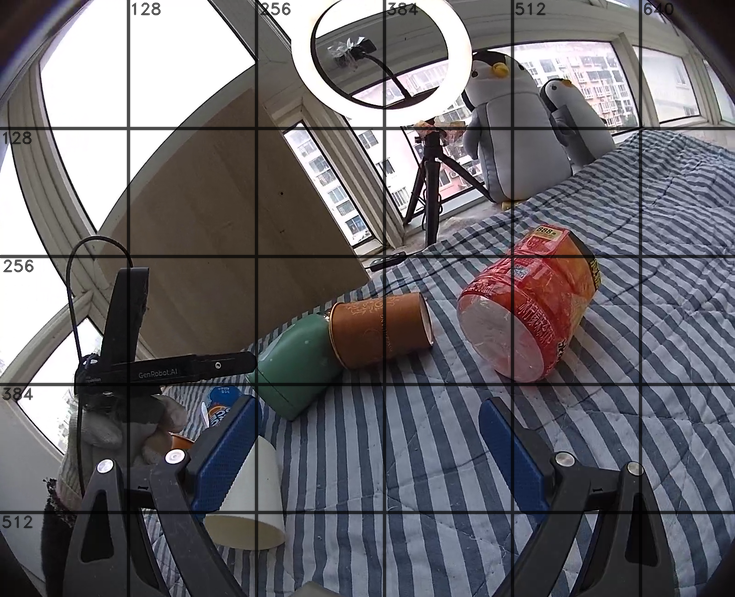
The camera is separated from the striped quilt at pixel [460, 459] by 6.8 inches.
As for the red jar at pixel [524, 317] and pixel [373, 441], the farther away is pixel [373, 441].
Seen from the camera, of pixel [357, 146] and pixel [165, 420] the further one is pixel [357, 146].
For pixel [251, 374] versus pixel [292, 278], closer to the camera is pixel [251, 374].
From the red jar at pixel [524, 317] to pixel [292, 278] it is 16.1 inches.
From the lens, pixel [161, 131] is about 14.9 inches away.
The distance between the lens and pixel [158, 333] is 21.2 inches.
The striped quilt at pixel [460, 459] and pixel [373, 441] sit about 3.1 inches from each other.
